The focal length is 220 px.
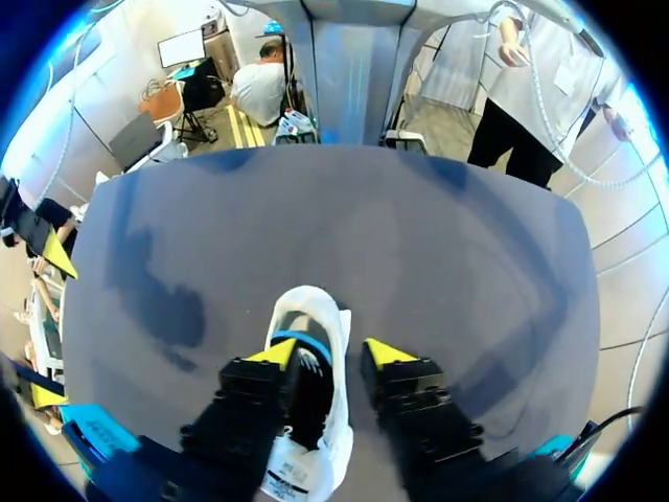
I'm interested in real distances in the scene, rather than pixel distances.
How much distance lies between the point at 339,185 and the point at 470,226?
23.9 cm

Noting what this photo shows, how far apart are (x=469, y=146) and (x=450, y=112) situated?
523mm

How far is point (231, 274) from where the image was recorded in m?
0.30

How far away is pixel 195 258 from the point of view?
0.31 metres

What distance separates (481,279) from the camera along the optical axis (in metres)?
0.29

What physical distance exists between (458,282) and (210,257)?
0.39 m

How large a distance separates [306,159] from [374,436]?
1.512 feet

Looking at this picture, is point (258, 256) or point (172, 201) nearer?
point (258, 256)

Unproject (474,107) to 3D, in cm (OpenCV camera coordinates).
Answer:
(149.3, -157.0, 156.9)

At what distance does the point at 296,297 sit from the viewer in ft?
0.59

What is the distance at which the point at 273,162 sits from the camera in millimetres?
374

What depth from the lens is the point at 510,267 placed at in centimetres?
30.1

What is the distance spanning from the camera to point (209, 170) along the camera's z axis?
14.79 inches

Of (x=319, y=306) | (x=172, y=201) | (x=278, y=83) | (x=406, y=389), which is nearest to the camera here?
(x=406, y=389)

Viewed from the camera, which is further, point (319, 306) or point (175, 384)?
point (175, 384)

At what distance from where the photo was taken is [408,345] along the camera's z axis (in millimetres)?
268

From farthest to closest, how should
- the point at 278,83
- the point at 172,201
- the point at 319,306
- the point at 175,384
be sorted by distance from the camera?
the point at 278,83 → the point at 172,201 → the point at 175,384 → the point at 319,306

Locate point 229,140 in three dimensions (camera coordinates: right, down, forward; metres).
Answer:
(-0.840, -0.942, 1.487)

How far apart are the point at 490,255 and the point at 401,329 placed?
0.678ft

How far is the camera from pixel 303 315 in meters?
0.18

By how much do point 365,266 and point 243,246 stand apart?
185 mm

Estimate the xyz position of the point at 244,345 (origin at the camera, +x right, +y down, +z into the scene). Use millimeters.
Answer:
(-121, 123, 269)
